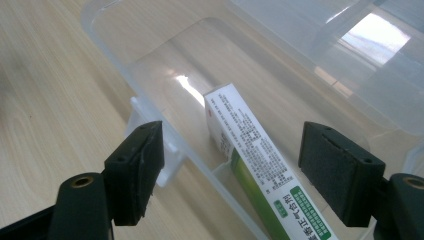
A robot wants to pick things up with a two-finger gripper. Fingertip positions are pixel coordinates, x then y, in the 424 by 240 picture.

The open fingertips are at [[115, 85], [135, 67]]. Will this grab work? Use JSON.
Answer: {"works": true}

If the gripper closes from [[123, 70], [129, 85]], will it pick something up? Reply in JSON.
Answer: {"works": false, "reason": "too_narrow"}

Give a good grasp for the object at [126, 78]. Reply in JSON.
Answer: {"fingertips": [[117, 83], [135, 72]]}

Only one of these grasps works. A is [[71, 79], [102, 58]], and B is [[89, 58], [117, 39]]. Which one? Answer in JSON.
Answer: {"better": "B", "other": "misses"}

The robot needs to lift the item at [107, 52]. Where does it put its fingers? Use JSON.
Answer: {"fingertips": [[93, 63], [123, 44]]}

